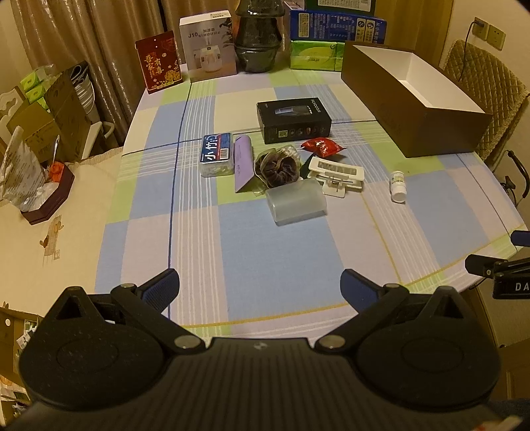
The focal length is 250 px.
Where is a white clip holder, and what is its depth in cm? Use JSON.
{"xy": [336, 176], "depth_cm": 34.9}
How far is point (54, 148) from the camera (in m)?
0.806
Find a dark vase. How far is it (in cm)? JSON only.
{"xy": [258, 37], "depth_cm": 52.9}
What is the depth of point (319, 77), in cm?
60.4
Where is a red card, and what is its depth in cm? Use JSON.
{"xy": [159, 65], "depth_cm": 53.7}
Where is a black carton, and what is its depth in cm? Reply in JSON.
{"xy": [294, 120], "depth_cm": 41.7}
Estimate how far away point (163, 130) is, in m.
0.488
